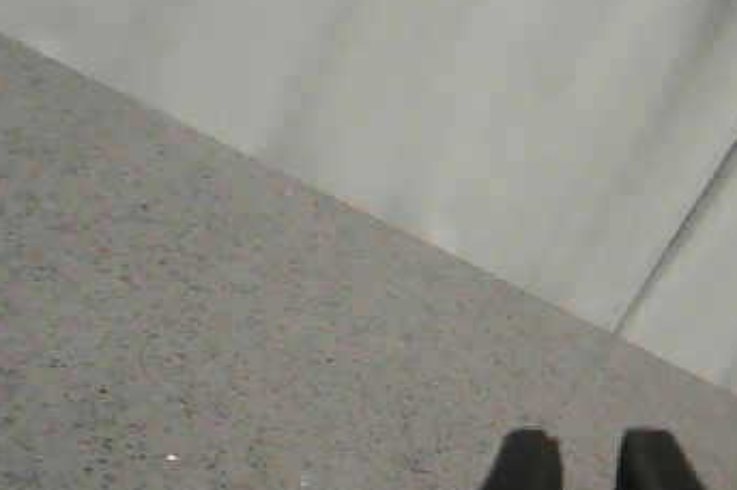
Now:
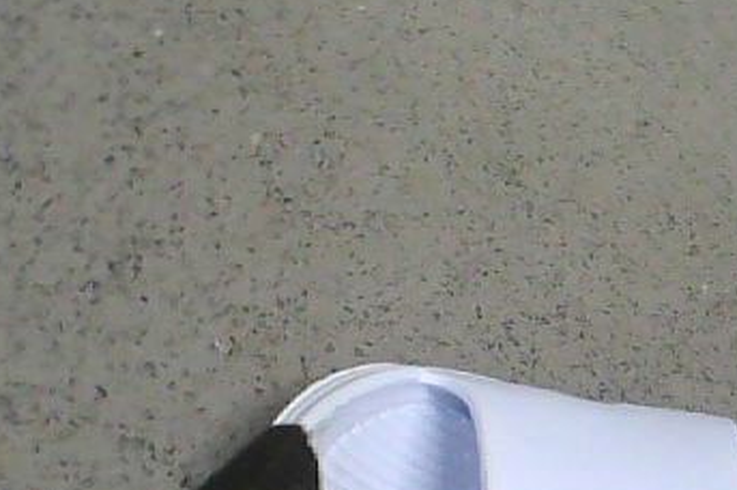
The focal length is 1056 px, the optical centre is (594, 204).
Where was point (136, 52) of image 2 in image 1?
[102, 391]
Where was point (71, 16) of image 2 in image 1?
[51, 368]
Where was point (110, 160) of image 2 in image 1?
[89, 471]
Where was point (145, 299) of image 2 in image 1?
out of view
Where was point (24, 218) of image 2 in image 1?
out of view
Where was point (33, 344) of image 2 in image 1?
out of view
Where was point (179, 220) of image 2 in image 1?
out of view
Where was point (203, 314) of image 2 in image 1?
out of view
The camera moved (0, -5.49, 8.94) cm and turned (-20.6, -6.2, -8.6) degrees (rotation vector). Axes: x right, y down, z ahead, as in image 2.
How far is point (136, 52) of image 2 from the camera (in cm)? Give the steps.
Match in image 1: (102, 391)
Lens distortion: small
Without the rotation = (102, 391) rotated by (20.6, 6.2, 8.6) degrees = (237, -57)
Shift in y = -57 - 52 = -109 px
Pixels from centre = -57 - 204 = -261 px
Depth = (focal length · move down - pixels from centre · move ahead) / shift = (1056 · (-5.49) - (-261) · 8.94) / (-109) = (-5797.44 - (-2333.34)) / (-109) = -3464.1 / (-109) = 31.8 cm
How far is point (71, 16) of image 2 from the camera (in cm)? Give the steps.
Match in image 1: (51, 368)
Lens distortion: small
Without the rotation = (51, 368) rotated by (20.6, 6.2, 8.6) degrees = (189, -87)
Shift in x = 189 - 71 = 118 px
Pixels from centre = 189 - 594 = -405 px
Depth = (focal length · move right - pixels from centre · move ahead) / shift = (1056 · 0 - (-405) · 8.94) / 118 = (0 - (-3620.7)) / 118 = 3620.7 / 118 = 30.7 cm
